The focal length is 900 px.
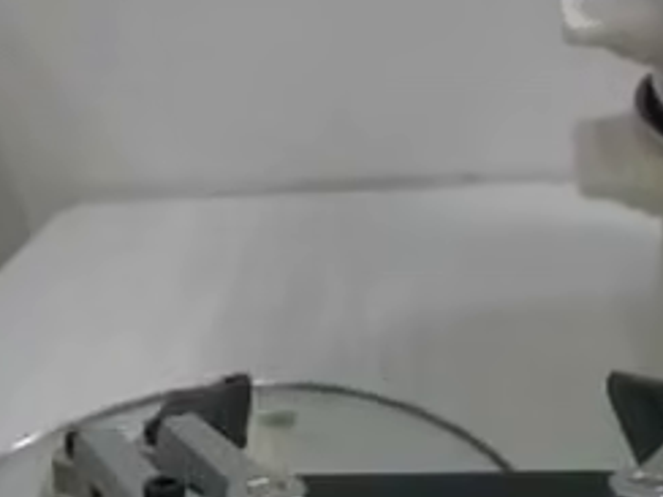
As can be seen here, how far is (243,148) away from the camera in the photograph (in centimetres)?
75.0

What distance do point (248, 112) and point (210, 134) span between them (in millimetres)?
39

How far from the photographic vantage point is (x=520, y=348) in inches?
19.32

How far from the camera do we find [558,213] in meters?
0.66

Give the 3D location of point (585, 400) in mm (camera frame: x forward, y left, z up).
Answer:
(439, -125, -74)

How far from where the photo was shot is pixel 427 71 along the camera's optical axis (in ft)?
2.30

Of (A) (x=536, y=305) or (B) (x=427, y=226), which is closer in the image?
(A) (x=536, y=305)

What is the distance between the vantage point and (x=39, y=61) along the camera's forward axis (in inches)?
29.29

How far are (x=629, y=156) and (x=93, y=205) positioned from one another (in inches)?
20.61

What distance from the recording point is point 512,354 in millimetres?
486

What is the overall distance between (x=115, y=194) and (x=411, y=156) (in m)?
0.26

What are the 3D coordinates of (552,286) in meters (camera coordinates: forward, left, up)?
(0.550, -0.137, -0.023)

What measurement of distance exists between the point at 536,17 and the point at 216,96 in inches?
10.44

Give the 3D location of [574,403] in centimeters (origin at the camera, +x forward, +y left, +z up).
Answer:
(43.8, -11.9, -7.5)

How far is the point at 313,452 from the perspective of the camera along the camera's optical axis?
0.42 meters

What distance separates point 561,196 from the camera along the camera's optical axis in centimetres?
68.6

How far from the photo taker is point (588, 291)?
0.54m

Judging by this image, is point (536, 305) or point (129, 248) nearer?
point (536, 305)

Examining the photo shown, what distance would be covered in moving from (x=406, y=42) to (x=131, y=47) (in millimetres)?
223

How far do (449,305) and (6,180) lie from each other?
1.461ft
